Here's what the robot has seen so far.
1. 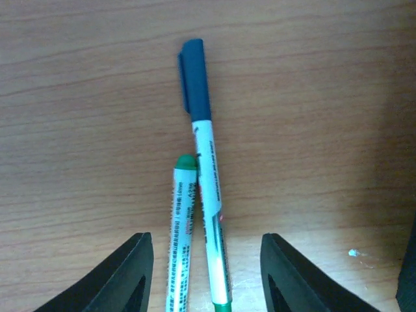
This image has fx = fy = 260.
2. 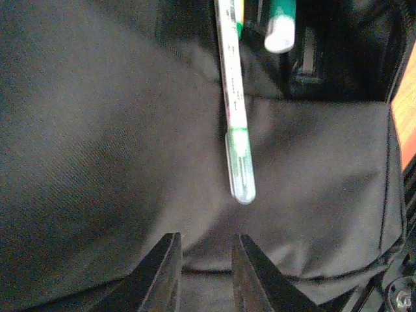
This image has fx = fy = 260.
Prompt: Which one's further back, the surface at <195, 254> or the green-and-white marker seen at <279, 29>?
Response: My answer is the green-and-white marker seen at <279, 29>.

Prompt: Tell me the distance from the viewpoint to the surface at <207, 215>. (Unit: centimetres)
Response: The depth is 14.3 centimetres.

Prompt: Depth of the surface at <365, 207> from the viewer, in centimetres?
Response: The depth is 15.0 centimetres.

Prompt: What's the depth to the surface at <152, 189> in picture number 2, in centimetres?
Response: Approximately 13.0 centimetres.

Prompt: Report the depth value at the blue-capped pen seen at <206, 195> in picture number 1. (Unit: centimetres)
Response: 12.6 centimetres from the camera.

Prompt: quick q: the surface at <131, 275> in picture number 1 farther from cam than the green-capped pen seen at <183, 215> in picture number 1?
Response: No

